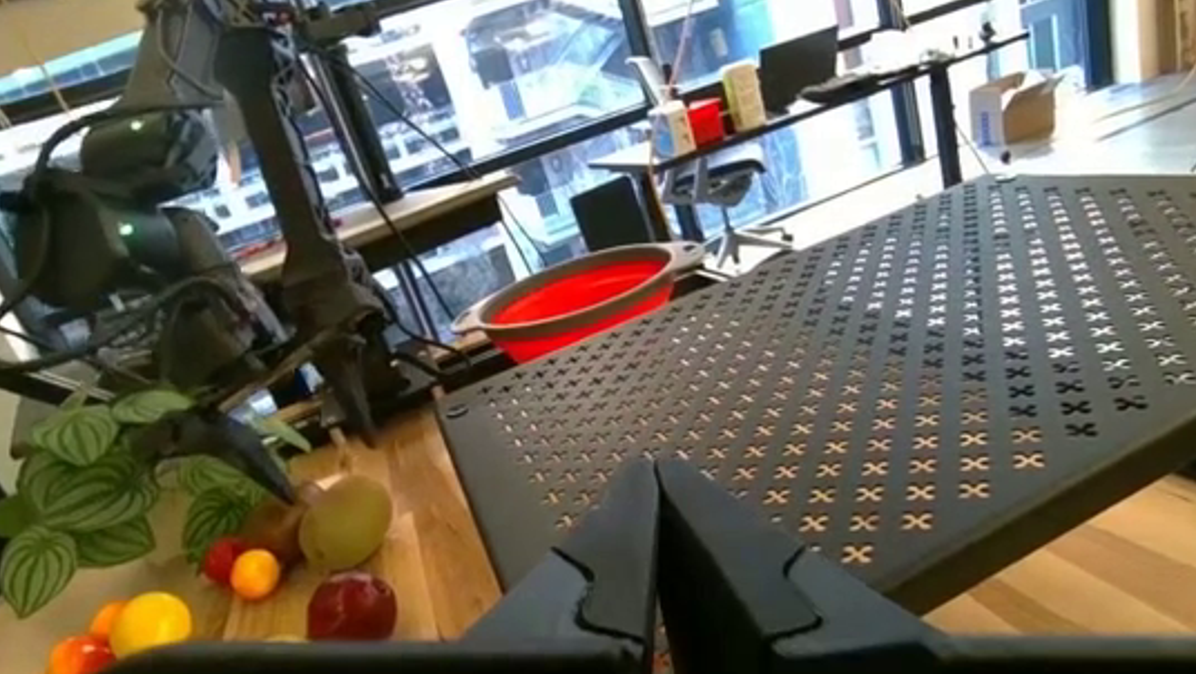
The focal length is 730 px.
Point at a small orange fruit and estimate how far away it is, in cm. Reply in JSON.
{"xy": [255, 579], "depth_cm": 50.0}
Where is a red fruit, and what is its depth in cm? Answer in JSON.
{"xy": [353, 601], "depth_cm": 40.1}
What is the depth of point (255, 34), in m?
0.63
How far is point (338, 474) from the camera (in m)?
0.67
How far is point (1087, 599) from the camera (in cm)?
30.4
